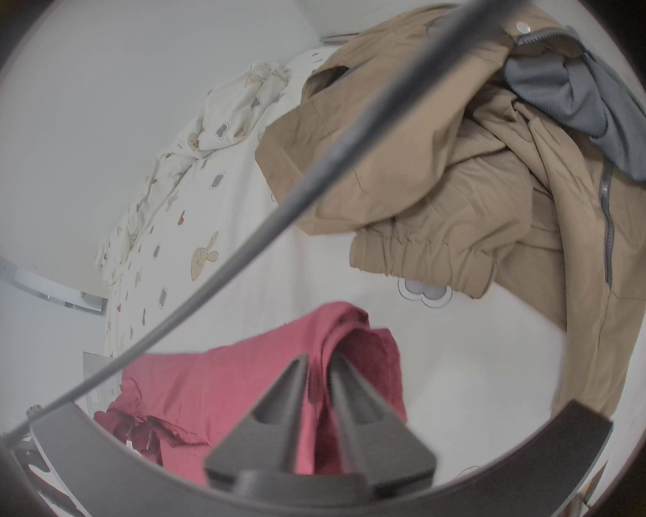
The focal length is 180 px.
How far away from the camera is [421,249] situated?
119 mm

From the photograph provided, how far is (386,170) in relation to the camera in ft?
0.353

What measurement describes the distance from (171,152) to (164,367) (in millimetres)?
717

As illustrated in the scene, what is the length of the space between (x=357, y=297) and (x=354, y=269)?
0.023 metres

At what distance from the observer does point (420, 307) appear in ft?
0.396

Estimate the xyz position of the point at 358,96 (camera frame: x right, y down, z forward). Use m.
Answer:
(0.033, -0.150, 0.135)

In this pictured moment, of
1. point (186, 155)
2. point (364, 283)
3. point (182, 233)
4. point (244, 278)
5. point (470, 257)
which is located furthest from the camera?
point (186, 155)

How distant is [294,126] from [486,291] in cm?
22.0

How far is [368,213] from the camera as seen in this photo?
12.2 cm

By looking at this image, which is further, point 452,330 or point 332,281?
point 332,281

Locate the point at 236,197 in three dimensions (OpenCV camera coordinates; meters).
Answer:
(-0.140, -0.099, 0.271)

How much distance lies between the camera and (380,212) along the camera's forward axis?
11.7 centimetres

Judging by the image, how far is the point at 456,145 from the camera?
106 mm

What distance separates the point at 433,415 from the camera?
9.0 centimetres

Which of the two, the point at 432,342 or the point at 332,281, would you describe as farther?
the point at 332,281

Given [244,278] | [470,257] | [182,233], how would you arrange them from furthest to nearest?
[182,233]
[244,278]
[470,257]

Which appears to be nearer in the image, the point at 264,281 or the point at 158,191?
the point at 264,281

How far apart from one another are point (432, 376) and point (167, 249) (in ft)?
1.734

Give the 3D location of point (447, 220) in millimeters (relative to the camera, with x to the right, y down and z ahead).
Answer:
(86, -27, 111)

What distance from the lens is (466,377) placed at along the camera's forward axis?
0.297 feet

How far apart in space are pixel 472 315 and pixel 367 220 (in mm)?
101

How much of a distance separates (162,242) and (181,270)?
8.46 inches

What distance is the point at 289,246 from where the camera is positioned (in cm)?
18.8
